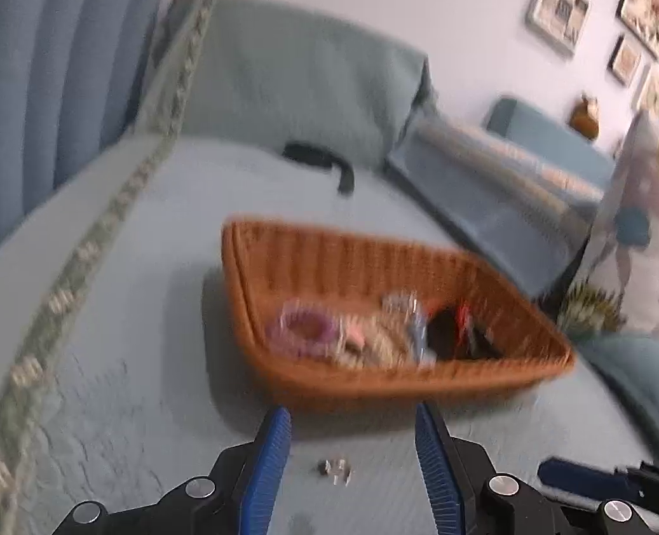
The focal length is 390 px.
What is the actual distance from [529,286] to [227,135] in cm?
84.0

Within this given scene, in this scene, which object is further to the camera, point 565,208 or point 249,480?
point 565,208

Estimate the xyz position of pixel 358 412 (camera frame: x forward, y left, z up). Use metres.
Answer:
(0.258, -0.020, -0.100)

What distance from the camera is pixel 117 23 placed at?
590 millimetres

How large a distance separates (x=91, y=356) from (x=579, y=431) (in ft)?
1.422

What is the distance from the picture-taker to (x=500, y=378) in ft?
0.779

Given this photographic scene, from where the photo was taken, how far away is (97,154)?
741 millimetres

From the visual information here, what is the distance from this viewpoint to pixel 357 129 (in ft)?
3.636

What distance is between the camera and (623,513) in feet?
0.172

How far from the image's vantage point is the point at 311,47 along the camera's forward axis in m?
1.004

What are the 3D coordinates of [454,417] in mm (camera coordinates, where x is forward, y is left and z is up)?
(278, -98, -116)

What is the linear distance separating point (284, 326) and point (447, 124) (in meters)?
0.961

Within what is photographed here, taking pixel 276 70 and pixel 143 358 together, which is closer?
pixel 143 358

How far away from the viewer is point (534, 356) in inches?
12.74

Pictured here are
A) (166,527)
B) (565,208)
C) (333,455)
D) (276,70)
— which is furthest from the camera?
(276,70)

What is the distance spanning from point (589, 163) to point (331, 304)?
165.9cm

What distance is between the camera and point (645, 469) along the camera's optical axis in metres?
0.140
